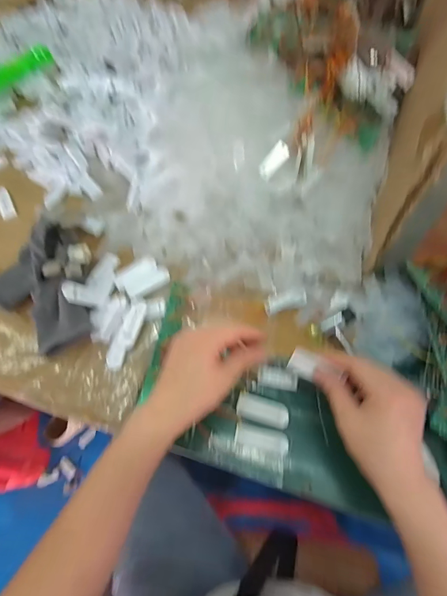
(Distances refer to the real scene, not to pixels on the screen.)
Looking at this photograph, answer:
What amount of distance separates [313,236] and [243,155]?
15.3 centimetres

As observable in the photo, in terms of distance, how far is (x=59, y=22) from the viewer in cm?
80.0

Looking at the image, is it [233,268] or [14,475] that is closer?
[233,268]

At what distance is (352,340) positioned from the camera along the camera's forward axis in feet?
1.441

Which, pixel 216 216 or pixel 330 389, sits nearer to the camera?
pixel 330 389

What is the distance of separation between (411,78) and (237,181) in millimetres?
258

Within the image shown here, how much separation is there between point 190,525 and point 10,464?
67.7 centimetres

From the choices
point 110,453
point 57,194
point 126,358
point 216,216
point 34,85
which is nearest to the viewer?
point 110,453

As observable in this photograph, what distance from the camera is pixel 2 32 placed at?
2.629 feet

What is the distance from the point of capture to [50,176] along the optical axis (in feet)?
1.890

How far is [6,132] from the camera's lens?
2.088 feet

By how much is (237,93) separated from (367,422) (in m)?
0.498

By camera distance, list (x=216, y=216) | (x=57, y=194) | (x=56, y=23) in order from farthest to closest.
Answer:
(x=56, y=23), (x=57, y=194), (x=216, y=216)

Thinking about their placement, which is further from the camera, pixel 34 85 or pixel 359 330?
pixel 34 85

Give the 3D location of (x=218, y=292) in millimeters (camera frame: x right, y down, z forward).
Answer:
(-7, -7, 472)

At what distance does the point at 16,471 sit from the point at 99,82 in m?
0.962

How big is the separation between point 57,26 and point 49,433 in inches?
39.95

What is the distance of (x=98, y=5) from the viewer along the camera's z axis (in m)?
0.799

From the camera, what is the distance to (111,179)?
1.852ft

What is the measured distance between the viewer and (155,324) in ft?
1.503

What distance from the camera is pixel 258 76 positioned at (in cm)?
56.7

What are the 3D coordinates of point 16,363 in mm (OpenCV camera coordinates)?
(-252, 80, 445)

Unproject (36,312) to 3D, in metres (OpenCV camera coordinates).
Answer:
(-0.231, 0.018, 0.448)
